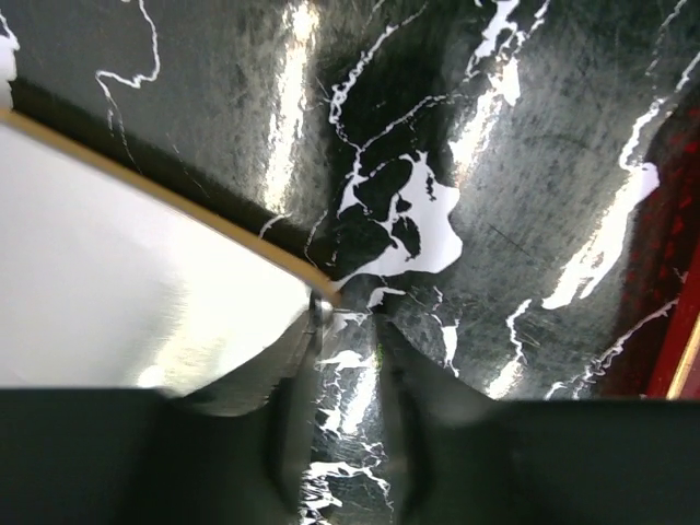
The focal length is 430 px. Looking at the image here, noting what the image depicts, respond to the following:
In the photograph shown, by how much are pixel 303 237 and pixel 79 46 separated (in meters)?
0.08

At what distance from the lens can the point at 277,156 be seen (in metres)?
0.12

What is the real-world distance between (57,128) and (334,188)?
81mm

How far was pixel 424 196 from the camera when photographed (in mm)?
122

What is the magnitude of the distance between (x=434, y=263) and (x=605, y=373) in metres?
0.08

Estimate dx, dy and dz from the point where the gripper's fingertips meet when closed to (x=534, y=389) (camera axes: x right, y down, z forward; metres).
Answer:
(0.072, 0.028, 0.014)

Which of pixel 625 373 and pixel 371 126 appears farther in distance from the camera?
pixel 625 373

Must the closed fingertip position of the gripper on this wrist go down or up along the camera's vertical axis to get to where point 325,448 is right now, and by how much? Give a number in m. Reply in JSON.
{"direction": "down", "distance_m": 0.066}

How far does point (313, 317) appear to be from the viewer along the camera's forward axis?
0.13m

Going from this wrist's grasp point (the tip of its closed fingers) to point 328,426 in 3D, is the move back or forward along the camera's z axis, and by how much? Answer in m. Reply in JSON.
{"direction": "forward", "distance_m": 0.038}

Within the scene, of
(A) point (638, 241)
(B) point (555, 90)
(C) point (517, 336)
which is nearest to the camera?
(B) point (555, 90)

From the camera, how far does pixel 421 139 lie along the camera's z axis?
11.3 cm

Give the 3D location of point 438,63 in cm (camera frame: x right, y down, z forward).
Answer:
(2.1, -4.9, 10.3)

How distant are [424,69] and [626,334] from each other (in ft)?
0.36

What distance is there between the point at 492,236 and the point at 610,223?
33mm

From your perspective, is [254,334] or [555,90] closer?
[555,90]

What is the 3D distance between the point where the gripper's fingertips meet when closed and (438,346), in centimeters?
3.5

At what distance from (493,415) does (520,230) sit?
3.80 inches

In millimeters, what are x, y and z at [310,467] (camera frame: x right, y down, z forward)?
(-20, 98, 208)

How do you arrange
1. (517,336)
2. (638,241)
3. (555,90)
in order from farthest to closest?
1. (517,336)
2. (638,241)
3. (555,90)

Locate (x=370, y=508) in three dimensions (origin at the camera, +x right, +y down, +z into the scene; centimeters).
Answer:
(1.0, 12.8, 22.5)

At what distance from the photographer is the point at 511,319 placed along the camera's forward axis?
14.5 cm

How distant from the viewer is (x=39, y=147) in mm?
123

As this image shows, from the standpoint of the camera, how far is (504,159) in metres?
0.11

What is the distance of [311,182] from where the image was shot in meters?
0.12

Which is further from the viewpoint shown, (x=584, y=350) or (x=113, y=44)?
(x=584, y=350)

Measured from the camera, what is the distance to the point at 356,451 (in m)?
0.20
